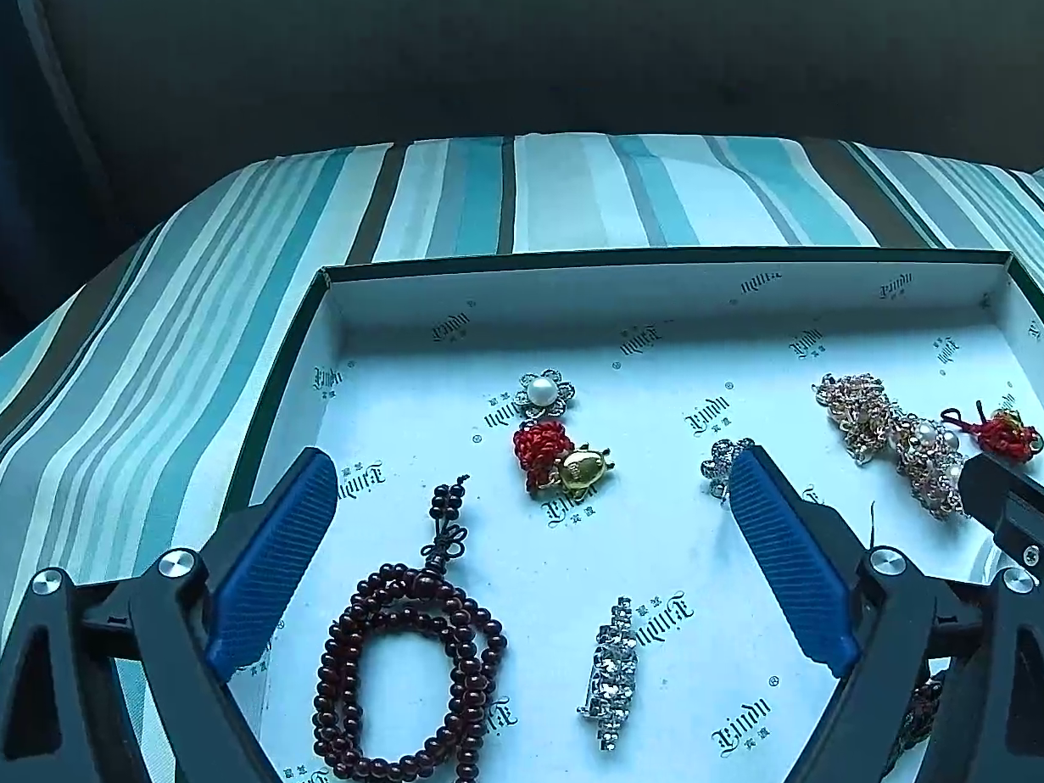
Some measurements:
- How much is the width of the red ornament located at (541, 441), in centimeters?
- about 1.8 centimeters
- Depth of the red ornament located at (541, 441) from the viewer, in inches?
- about 6.5 inches
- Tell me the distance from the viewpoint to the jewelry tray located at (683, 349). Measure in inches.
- about 7.8 inches
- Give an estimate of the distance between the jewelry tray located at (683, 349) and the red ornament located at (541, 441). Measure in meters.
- about 0.071 meters
